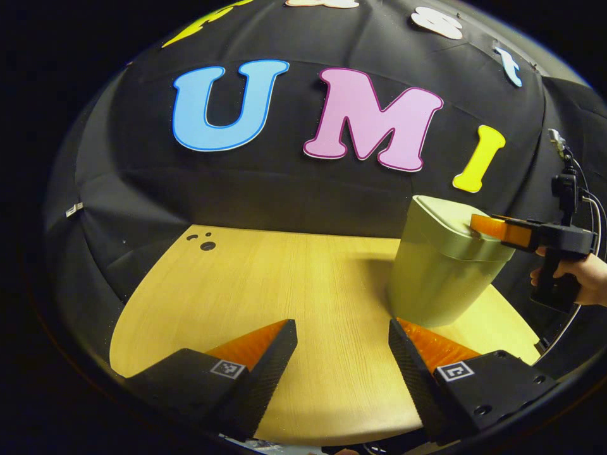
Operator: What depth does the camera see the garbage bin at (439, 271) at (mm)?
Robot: 271mm.
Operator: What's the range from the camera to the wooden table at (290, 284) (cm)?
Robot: 49.6cm.
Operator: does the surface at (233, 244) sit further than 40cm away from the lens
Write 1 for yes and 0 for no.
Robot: 1
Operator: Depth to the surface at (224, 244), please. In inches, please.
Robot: 24.6in.
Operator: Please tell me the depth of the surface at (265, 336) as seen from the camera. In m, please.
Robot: 0.118m.
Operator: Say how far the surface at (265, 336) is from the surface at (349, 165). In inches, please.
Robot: 19.4in.
